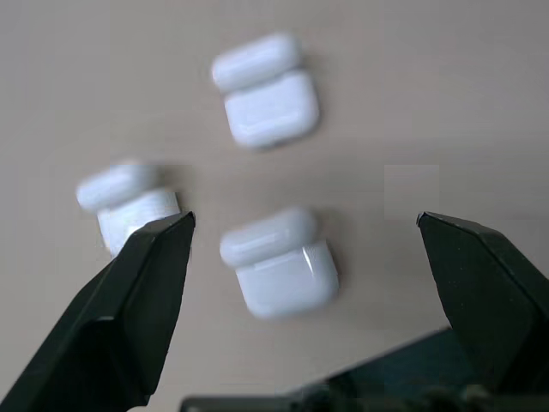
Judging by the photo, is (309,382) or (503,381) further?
(309,382)

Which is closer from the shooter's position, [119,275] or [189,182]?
[119,275]

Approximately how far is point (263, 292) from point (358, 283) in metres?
0.04

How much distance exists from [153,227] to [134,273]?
0.059 ft

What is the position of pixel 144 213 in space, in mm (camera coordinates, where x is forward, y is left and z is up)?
(177, 68, -3)

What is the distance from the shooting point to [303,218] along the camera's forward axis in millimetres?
157

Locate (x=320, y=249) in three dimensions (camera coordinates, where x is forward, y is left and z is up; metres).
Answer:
(0.159, -0.022, -0.019)

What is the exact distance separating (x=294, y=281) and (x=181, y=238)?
0.08m

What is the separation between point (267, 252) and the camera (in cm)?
15.7

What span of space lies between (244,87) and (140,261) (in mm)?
119

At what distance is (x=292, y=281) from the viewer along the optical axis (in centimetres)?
15.9

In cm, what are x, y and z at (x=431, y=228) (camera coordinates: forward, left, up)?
(9.5, -4.4, -0.6)

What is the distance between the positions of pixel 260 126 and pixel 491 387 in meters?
0.13

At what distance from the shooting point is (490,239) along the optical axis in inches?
2.94

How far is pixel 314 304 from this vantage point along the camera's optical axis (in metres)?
0.16

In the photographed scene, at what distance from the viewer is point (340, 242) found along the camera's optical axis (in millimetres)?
165

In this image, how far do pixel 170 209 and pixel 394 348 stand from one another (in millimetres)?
128

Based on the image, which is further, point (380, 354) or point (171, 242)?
point (380, 354)

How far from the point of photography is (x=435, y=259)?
0.09m

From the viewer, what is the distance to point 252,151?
0.18 m

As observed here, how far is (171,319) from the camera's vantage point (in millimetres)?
80
